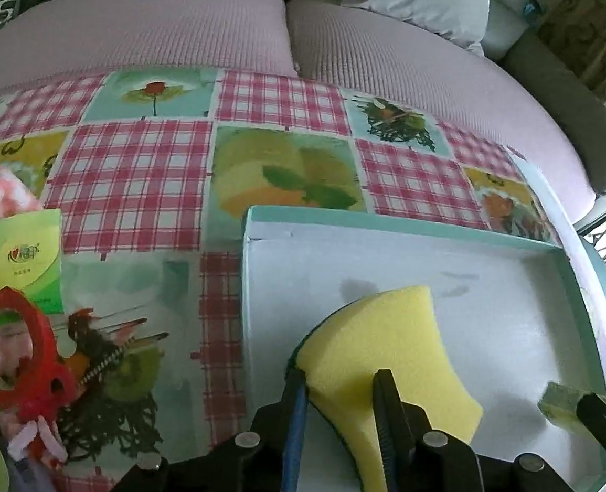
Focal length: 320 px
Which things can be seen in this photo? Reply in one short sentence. A yellow sponge in a shallow white box, a black gripper, a patterned tablecloth, a red-handled item, a green packet and a pink sofa.
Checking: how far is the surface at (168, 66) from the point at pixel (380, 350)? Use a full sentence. The real-world distance between the surface at (168, 66) and the point at pixel (380, 350) is approximately 0.353 m.
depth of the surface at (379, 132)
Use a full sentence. The range from the camera to the surface at (379, 132) is 0.297 m.
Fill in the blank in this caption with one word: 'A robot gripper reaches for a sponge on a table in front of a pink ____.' Sofa
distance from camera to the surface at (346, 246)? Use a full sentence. The camera is separated from the surface at (346, 246) by 0.205 m.
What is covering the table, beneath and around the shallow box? A checked, food-patterned tablecloth
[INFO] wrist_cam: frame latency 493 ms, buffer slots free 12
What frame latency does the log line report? 493 ms
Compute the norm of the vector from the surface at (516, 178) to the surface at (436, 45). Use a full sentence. The surface at (436, 45) lies at a distance from the surface at (516, 178) of about 0.419 m.
